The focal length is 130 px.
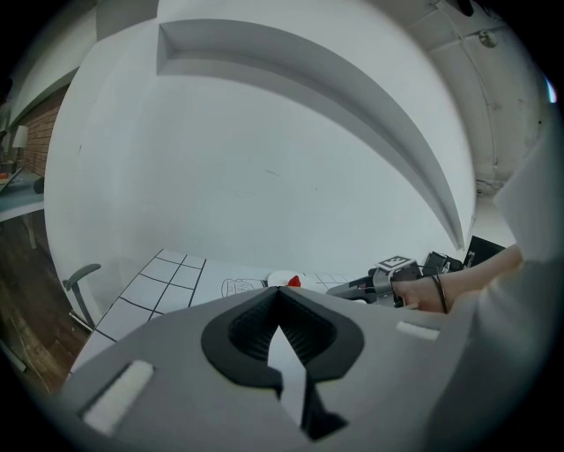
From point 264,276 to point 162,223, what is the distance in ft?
1.273

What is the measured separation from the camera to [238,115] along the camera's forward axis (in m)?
0.348

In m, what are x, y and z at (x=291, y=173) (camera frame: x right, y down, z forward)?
(0.032, -0.176, 0.432)

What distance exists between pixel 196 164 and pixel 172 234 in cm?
24.2

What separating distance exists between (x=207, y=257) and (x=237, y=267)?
0.114 meters

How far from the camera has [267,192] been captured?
427 millimetres

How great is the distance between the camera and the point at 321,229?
1.653ft

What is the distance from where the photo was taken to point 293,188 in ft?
1.459

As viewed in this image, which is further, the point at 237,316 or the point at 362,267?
the point at 362,267

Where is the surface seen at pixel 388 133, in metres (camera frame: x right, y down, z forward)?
(0.533, -0.459, 0.481)

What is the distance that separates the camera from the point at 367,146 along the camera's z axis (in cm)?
47.6

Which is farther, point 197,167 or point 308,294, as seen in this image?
point 197,167

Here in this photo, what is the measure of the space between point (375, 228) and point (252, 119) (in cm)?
70.3

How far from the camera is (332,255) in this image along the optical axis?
546 mm

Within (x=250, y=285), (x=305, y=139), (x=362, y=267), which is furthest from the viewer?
(x=362, y=267)

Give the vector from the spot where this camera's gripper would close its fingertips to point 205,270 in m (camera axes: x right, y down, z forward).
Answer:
(-0.216, 0.070, 0.215)

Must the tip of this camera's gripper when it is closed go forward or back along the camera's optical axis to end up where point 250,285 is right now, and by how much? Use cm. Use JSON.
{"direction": "forward", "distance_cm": 21.6}

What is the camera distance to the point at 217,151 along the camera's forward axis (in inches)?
14.25

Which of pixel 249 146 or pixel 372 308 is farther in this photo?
pixel 249 146

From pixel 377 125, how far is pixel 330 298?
0.773 m

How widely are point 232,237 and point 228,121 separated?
0.385 meters

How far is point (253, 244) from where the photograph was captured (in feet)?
1.483

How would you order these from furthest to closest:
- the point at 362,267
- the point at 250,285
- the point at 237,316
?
the point at 362,267 > the point at 250,285 > the point at 237,316

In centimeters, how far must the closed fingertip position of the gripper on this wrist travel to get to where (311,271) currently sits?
45.9

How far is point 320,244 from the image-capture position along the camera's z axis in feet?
1.701

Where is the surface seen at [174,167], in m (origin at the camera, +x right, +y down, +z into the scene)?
(-0.343, -0.185, 0.336)

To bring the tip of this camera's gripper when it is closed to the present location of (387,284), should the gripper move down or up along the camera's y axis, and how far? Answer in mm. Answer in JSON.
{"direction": "down", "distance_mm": 50}
